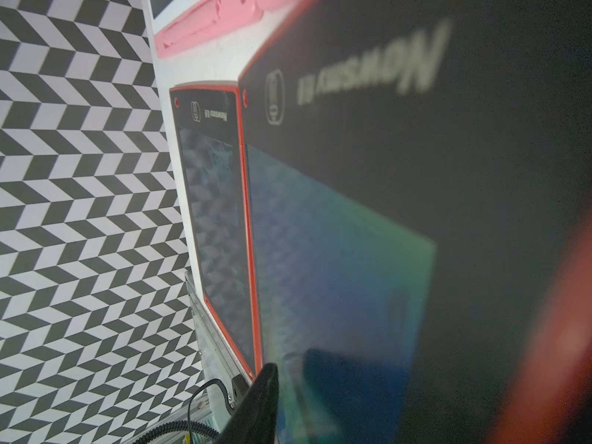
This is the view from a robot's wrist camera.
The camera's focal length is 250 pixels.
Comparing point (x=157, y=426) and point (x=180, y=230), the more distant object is point (x=180, y=230).
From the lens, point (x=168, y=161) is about 35.1 cm away.
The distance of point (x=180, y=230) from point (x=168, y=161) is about 9.9 cm.
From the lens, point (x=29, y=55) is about 25.4 cm away.
